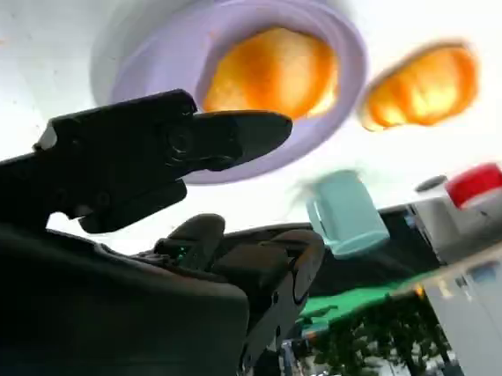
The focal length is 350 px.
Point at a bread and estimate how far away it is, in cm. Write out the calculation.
Pixel: (274, 72)
Opposite edges: (216, 66), (337, 79)
Span in pixels = √((337 − 216)² + (79 − 66)²) = 122 px
Actual span ≈ 8.9 cm
Depth = focal length × actual span / span in pixels = 350 × 8.9 / 122 = 25.5 cm
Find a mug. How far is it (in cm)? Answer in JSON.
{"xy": [346, 212], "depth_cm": 45.9}
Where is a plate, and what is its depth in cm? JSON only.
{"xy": [143, 53], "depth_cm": 19.7}
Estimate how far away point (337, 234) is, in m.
0.454
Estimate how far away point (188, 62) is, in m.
0.229
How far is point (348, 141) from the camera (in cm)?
40.3
